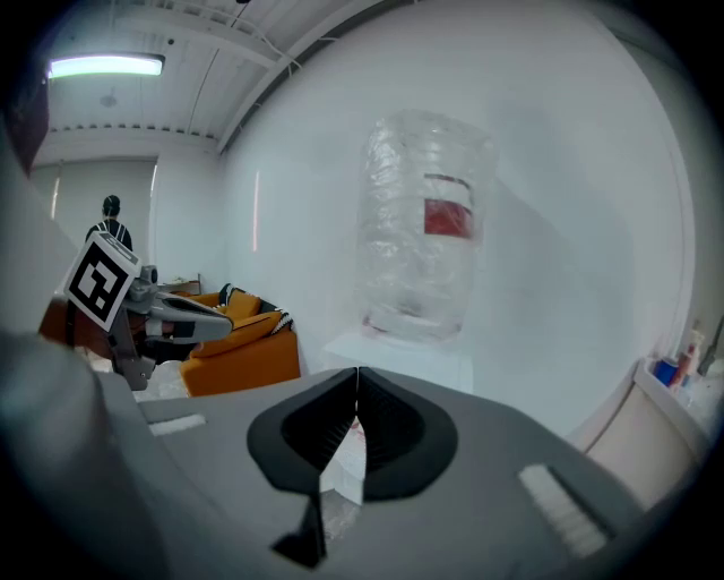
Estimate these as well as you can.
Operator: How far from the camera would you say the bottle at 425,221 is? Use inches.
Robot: It's 9.9 in away.
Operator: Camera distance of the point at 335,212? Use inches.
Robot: It's about 26.2 in away.
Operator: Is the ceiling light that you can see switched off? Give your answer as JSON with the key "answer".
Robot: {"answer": "no"}
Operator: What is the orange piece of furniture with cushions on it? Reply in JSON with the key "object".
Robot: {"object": "sofa"}
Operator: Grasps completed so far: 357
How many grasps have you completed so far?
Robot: I have completed 357 grasps so far.
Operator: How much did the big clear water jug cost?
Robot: Can't tell from the photo.
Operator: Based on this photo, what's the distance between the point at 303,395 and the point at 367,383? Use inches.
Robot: About 1.5 in.
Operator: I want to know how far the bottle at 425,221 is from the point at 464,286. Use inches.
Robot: Close to 5.5 in.
